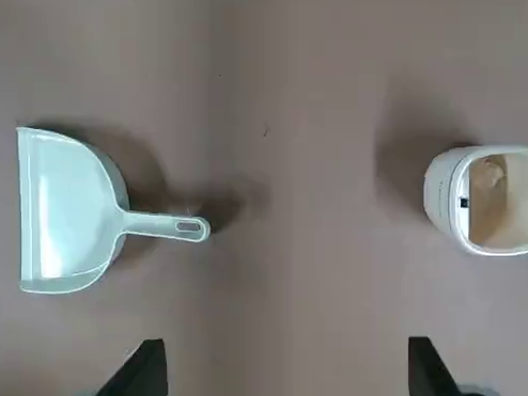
the handle at pixel (187,228) distance (gripper tips): 42.7 cm
